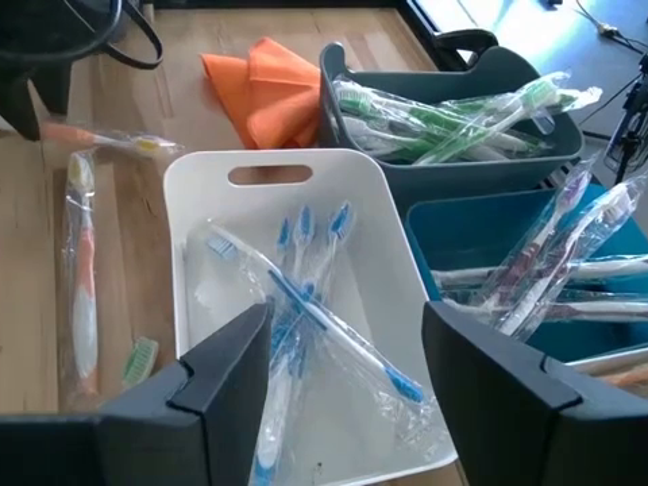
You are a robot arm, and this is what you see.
Prompt: If we only count the gripper's forward direction, how far is the toothbrush at <80, 174> from the fingertips? No need to be exact.
Response: 0.24 m.

Prompt: Is the white bin at <380, 296> sitting left or right of the fingertips?
Response: Right.

Prompt: The toothbrush at <80, 174> sits on which side of the fingers, left or right?
Response: Left.

Prompt: How far must I push the gripper forward so the fingertips line up with the white bin at <380, 296>? No need to be exact.
Response: 0.16 m.

